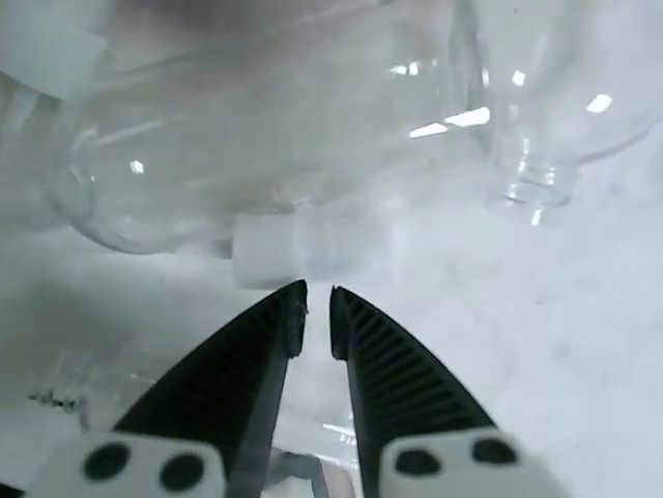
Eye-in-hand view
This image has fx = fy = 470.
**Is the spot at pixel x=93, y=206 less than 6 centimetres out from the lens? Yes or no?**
no

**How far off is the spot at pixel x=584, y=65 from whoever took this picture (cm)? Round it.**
13 centimetres

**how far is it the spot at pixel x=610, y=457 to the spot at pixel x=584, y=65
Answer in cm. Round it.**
14 centimetres

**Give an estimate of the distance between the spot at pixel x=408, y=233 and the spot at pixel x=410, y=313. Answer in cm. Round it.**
3 centimetres

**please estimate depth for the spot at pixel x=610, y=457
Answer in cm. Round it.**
18 centimetres

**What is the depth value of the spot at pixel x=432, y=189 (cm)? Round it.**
14 centimetres

